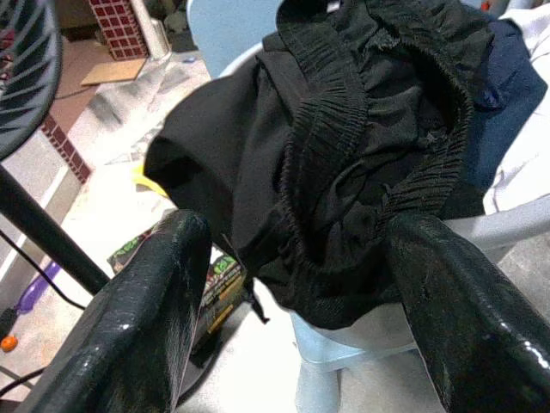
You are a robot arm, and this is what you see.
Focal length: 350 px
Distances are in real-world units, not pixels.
* **distance from the spot at pixel (146, 105) to the spot at pixel (326, 216):** 1363 millimetres
* **deeper of the spot at pixel (502, 45) and the spot at pixel (424, 251):** The spot at pixel (502, 45)
* **estimated depth of the spot at pixel (146, 105):** 1373 millimetres
